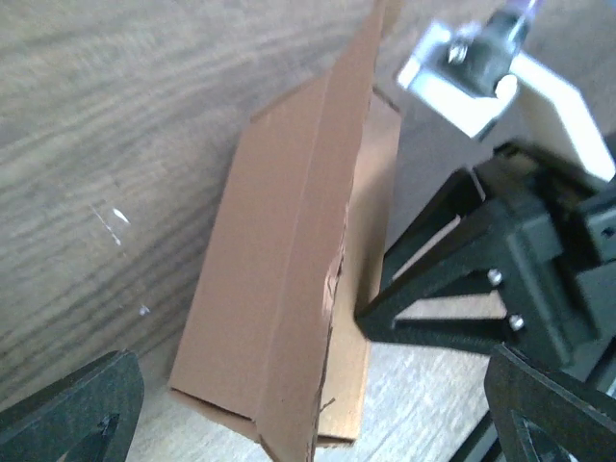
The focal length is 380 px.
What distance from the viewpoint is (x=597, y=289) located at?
0.121 m

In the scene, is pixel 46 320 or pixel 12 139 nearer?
pixel 46 320

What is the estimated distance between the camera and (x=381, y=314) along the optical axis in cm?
16.3

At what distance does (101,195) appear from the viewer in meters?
0.244

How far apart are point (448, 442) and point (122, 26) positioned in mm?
384

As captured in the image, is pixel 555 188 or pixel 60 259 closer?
pixel 555 188

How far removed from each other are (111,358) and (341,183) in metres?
0.090

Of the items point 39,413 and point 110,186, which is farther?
point 110,186

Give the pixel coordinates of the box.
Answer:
[280, 290]

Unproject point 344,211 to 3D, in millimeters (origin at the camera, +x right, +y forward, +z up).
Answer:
(11, 129, 8)

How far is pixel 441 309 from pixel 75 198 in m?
0.265

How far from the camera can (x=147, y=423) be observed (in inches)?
8.37

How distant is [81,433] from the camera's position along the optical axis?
7.3 centimetres

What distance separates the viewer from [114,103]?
0.265 m

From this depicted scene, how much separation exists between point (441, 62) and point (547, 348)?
0.362 feet

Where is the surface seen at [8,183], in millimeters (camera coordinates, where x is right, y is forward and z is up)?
(-189, 231, 32)

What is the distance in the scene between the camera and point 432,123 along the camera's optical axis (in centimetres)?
33.6

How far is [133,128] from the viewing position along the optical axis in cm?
26.3
